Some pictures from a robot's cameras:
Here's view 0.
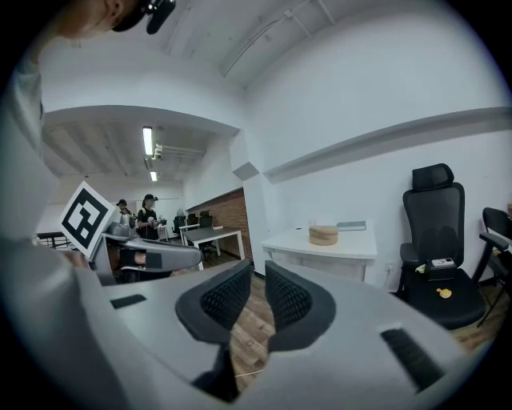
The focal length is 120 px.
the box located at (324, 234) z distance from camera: 66.2 cm
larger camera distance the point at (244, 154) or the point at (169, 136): the point at (169, 136)
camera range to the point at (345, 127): 75.7 cm
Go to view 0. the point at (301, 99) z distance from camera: 100.2 cm
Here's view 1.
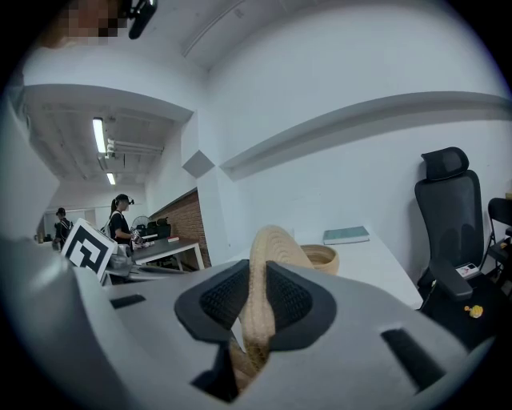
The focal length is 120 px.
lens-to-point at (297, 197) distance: 84.0 cm
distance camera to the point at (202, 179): 123.0 cm
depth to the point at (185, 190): 165.3 cm
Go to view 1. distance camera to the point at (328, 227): 72.8 cm
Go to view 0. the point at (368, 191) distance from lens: 79.9 cm
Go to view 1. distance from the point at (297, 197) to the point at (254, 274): 80.0 cm
